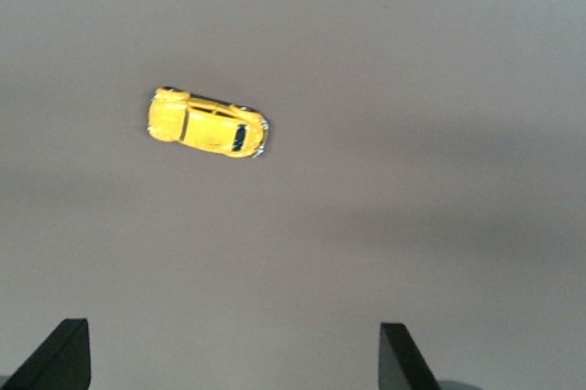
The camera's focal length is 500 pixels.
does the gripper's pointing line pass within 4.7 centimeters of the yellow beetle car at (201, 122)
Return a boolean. false
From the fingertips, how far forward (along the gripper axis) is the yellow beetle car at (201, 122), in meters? about 0.278 meters
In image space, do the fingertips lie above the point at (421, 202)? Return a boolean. false
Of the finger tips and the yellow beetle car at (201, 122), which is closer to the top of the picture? the yellow beetle car at (201, 122)
